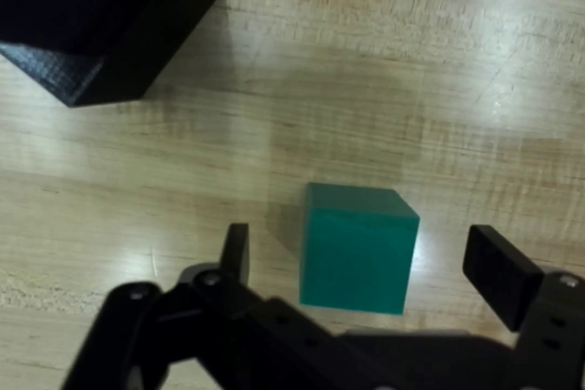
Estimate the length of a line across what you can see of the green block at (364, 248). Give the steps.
Actual size ≈ 4.5 cm
Edges: (302, 242), (413, 253)
Apparent size = sqrt((413 - 302)^2 + (253 - 242)^2) = 112 px
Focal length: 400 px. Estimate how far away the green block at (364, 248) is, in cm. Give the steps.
Distance from the camera = focal length * actual size / apparent size = 400 * 4.5 / 112 = 16.1 cm
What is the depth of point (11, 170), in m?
0.202
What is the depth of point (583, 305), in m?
0.102
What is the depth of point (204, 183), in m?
0.205
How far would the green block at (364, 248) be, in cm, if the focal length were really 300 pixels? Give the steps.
Distance from the camera = focal length * actual size / apparent size = 300 * 4.5 / 112 = 12.1 cm
